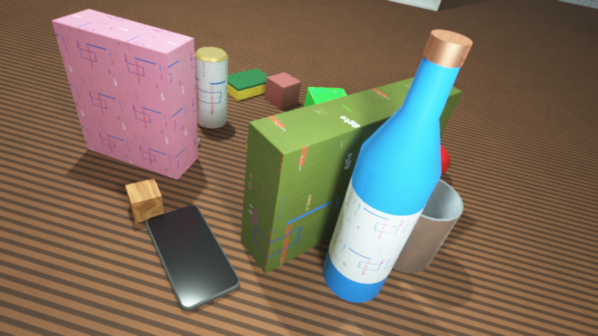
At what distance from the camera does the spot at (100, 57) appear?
It's 44.3 cm away.

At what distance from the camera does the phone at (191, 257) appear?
It's 42.6 cm away.

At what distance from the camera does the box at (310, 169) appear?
It's 35.9 cm away.

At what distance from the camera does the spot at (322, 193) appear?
It's 40.4 cm away.

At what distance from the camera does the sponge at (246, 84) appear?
It's 73.7 cm away.

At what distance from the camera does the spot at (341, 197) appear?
It's 44.0 cm away.

